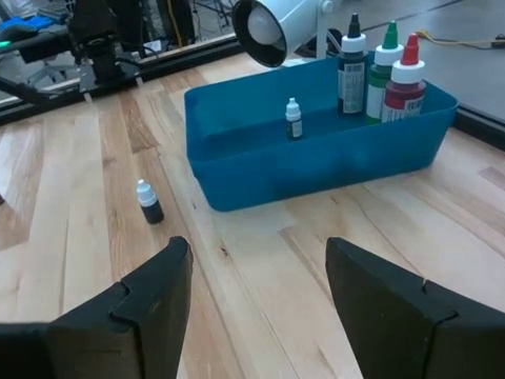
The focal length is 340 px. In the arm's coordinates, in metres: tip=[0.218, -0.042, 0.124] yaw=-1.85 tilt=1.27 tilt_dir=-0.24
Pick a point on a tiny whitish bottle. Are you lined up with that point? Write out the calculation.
Tiny whitish bottle: pixel (293, 118)
Where the gripper would land, going straight down: below the picture
Gap right in the picture ≈ 0.055 m
Gap up in the picture ≈ 0.307 m
Picture right, in the arm's axes = (cos(yaw), sin(yaw)) = (cos(-1.85), sin(-1.85)) = (-0.276, -0.961)
Picture up, in the arm's axes = (-sin(yaw), cos(yaw)) = (0.961, -0.276)
Move = gap right × picture right + gap up × picture up = 0.055 × (-0.276, -0.961) + 0.307 × (0.961, -0.276) = (0.280, -0.138) m
Target = tip + move = (0.218, -0.042) + (0.280, -0.138) = (0.498, -0.180) m
Distance to move = √(0.280² + (-0.138)²) = 0.312 m
Lined up (within 0.02 m)? 0.312 ≥ 0.02, so no
